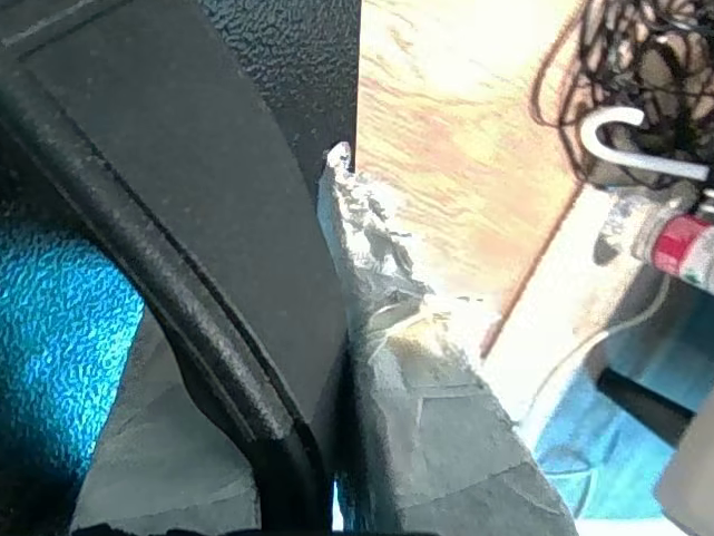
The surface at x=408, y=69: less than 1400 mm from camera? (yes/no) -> yes
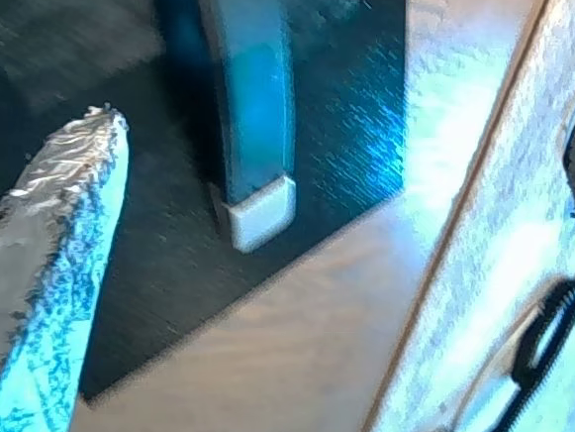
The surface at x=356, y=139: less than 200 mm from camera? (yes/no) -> no
